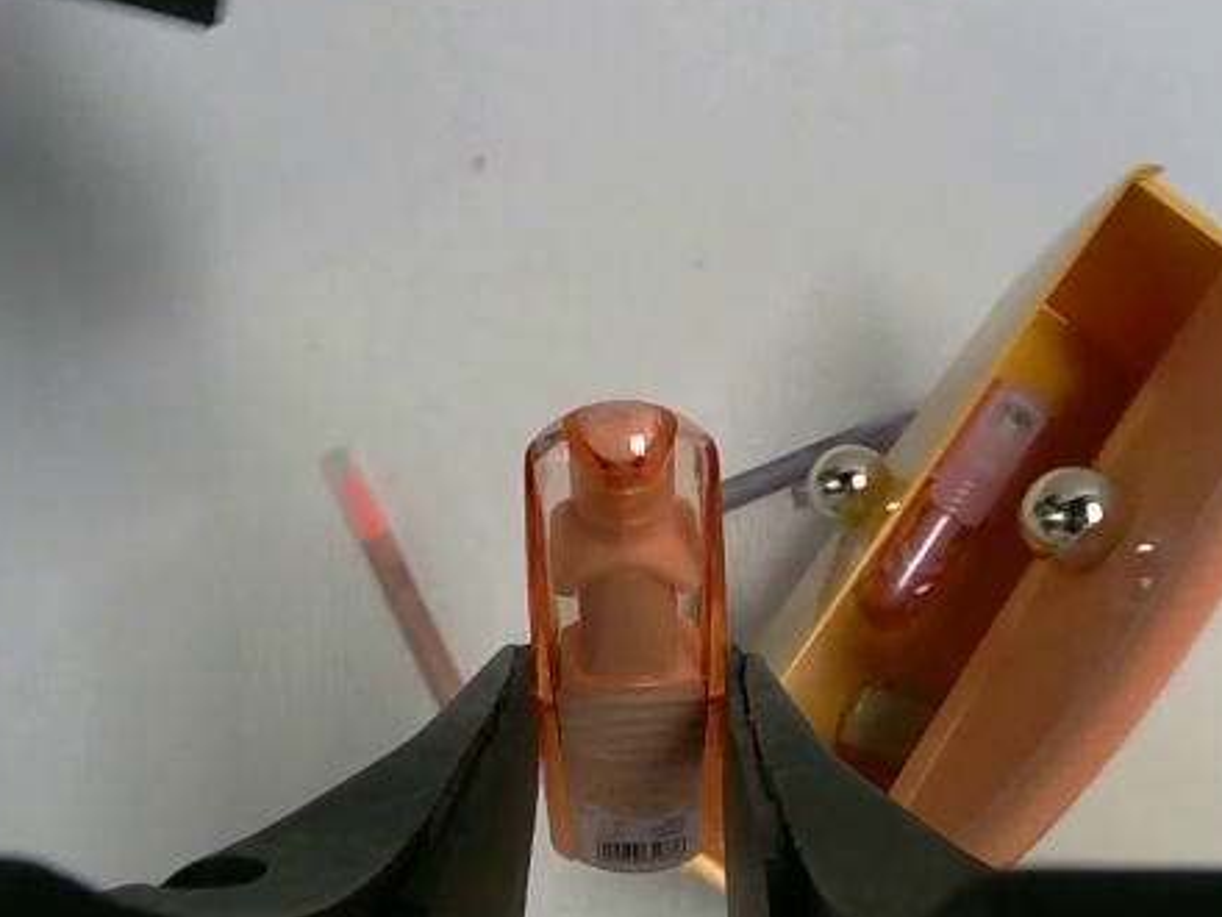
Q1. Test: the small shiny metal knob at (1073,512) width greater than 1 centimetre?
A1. Yes

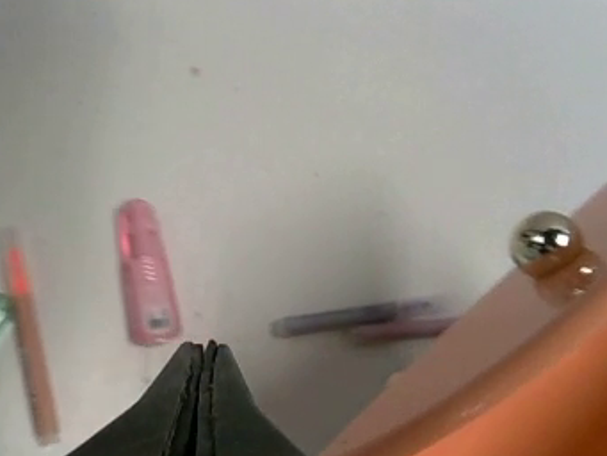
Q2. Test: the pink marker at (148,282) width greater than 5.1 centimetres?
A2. No

